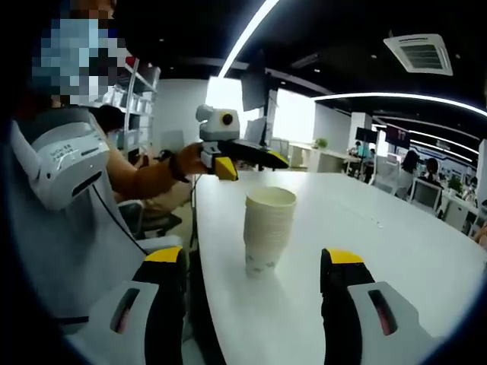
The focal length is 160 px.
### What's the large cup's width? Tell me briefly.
The large cup: about 65 millimetres.

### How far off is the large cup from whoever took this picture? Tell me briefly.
Close to 196 millimetres.

